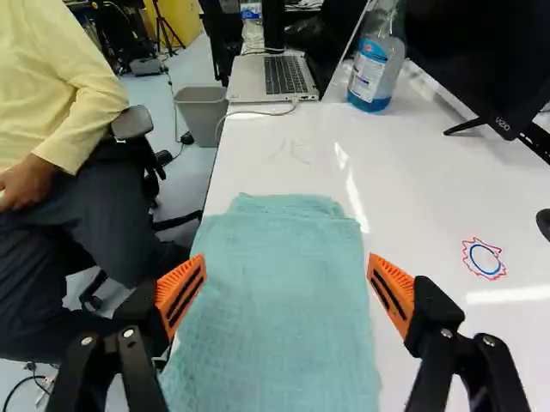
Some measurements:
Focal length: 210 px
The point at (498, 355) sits 9.0 cm from the camera.
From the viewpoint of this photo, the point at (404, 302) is 12.2 cm away.
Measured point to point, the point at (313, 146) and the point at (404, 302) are 31.6 cm apart.
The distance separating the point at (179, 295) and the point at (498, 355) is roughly 17.6 cm.
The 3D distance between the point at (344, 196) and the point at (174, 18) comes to 402.9 cm.
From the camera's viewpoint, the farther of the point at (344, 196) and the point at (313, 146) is the point at (313, 146).
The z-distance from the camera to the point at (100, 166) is 44.3 cm.
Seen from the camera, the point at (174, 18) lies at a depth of 279.9 cm.
